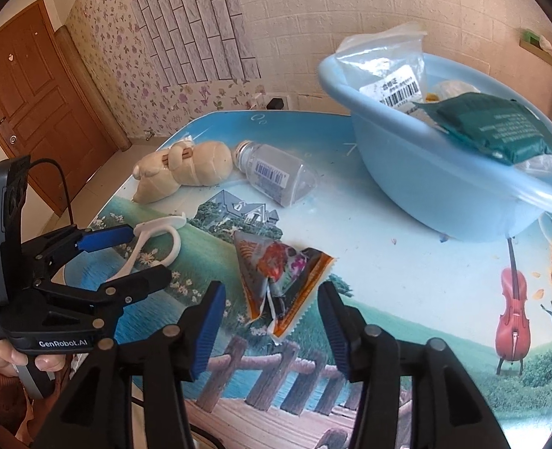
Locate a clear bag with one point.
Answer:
(391,70)

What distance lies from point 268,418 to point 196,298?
3.77 inches

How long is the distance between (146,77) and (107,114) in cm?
83.6

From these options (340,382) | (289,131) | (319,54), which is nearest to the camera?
(340,382)

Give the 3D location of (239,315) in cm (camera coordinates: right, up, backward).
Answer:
(-2.3, -5.9, -14.0)

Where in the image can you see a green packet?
(500, 130)

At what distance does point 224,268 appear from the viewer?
164mm

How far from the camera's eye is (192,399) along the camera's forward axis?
0.11 meters

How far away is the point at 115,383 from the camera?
44 millimetres

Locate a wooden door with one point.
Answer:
(30, 104)

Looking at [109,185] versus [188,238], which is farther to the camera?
[109,185]

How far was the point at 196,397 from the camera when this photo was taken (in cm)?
10.8

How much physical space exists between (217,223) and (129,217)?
0.12m

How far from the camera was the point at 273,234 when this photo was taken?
0.17 m

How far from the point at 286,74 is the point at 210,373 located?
34.04 inches

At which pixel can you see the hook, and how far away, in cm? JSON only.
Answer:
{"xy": [137, 247], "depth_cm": 18.4}

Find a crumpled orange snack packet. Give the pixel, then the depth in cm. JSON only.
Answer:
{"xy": [278, 273], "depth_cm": 12.9}

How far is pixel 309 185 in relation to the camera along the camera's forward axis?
17.6 cm

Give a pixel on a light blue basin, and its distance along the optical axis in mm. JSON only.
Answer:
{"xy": [425, 172], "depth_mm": 104}

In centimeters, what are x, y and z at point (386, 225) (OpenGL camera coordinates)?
(8.4, -0.1, -16.1)

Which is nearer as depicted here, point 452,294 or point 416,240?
point 452,294

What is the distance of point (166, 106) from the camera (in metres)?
1.15

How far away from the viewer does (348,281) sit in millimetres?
141
